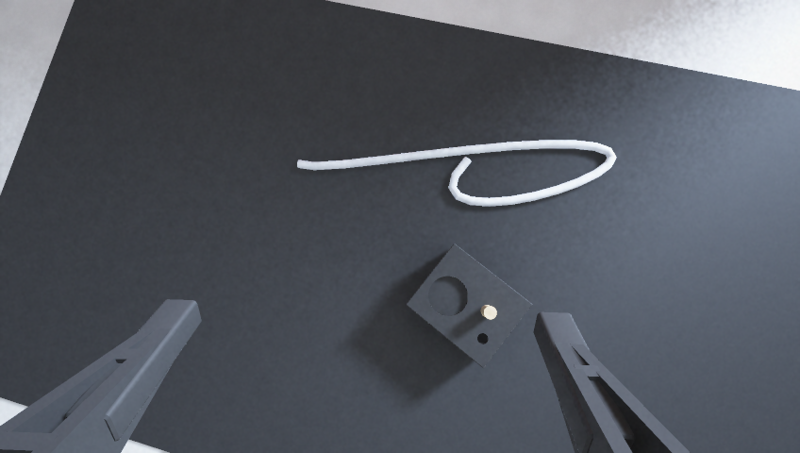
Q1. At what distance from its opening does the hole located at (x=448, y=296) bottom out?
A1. around 0.4 cm

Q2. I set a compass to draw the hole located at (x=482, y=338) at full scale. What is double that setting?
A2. around 0.7 cm

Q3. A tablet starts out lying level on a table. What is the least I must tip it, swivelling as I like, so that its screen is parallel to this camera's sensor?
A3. around 9°

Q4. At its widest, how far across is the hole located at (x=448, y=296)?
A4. around 2.6 cm

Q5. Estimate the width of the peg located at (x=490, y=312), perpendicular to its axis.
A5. around 0.8 cm

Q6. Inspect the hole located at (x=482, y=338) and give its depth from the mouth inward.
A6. around 0.6 cm

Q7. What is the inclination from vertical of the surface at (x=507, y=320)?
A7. around 90°

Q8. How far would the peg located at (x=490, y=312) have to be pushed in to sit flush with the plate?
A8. around 1.5 cm

